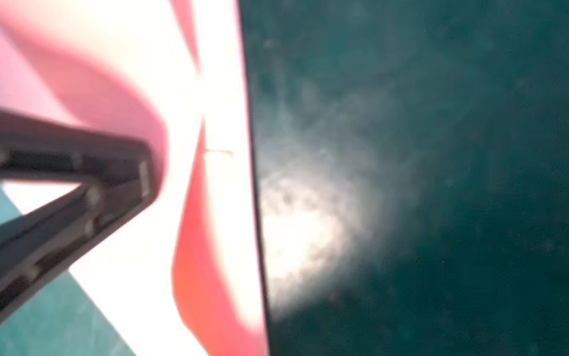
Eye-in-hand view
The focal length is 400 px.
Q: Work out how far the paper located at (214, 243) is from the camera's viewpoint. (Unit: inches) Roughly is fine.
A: approx. 4 inches
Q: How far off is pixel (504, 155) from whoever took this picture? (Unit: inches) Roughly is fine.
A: approx. 3 inches
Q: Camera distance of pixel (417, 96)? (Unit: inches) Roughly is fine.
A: approx. 3 inches
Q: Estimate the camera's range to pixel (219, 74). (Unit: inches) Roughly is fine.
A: approx. 3 inches
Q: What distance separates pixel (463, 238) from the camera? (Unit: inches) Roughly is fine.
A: approx. 3 inches
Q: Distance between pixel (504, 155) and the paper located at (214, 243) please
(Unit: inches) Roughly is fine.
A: approx. 2 inches
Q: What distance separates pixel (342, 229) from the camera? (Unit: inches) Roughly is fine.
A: approx. 3 inches
